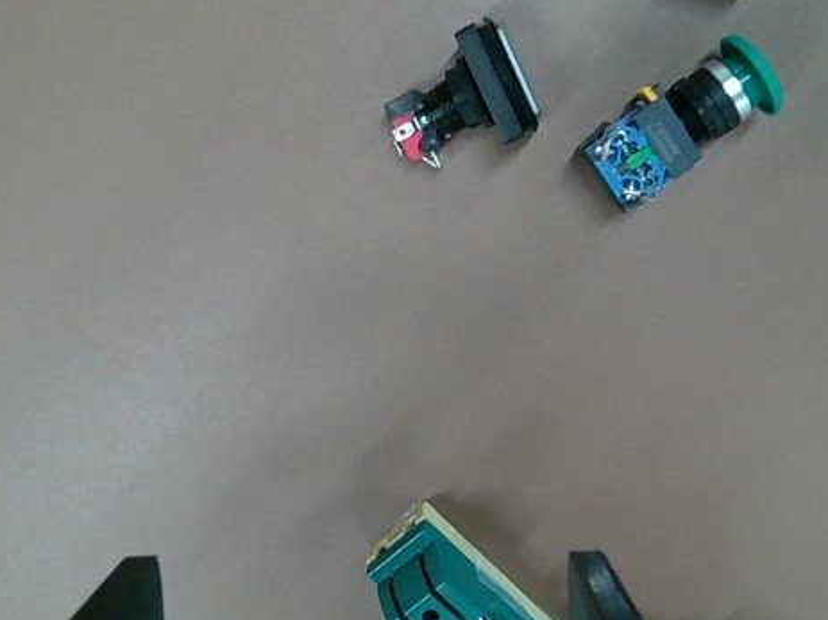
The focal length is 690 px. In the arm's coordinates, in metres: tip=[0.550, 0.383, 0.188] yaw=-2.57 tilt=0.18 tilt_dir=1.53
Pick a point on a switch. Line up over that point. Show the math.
Switch: at (471, 615)
Spot straight below the gripper: (426, 333)
Offset right in the image ≈ 0.025 m
Offset up in the image ≈ -0.129 m
Image right, in the arm's axes = (cos(yaw), sin(yaw)) = (cos(-2.57), sin(-2.57)) = (-0.841, -0.541)
Image up, in the arm's axes = (-sin(yaw), cos(yaw)) = (0.541, -0.841)
Move = offset right × image right + offset up × image up = 0.025 × (-0.841, -0.541) + (-0.129) × (0.541, -0.841) = (-0.091, 0.095) m
Target = tip + move = (0.550, 0.383) + (-0.091, 0.095) = (0.459, 0.478) m
Distance to move = √((-0.091)² + 0.095²) = 0.132 m
Lined up to begin with (within 0.02 m)? 0.132 ≥ 0.02, so no
